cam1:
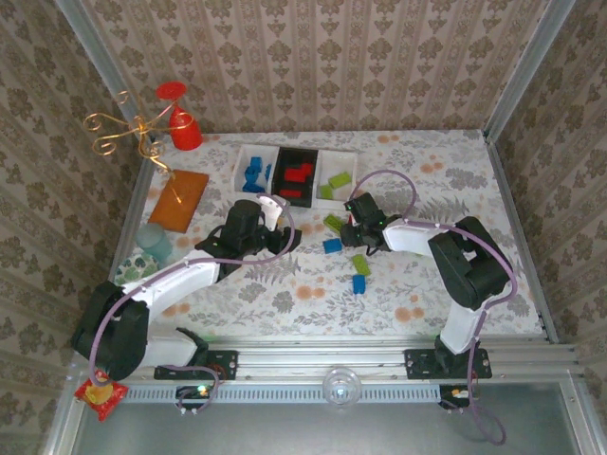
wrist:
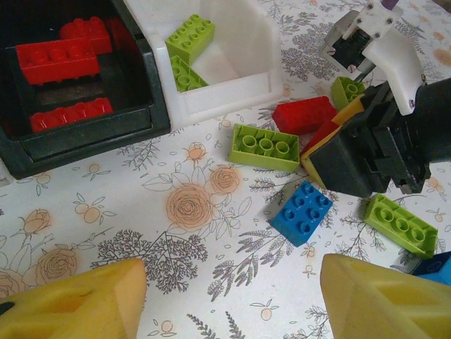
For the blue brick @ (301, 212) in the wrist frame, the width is 32 mm.
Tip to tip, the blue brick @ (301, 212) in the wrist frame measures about 51 mm.
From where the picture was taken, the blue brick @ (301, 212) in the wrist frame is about 231 mm away.
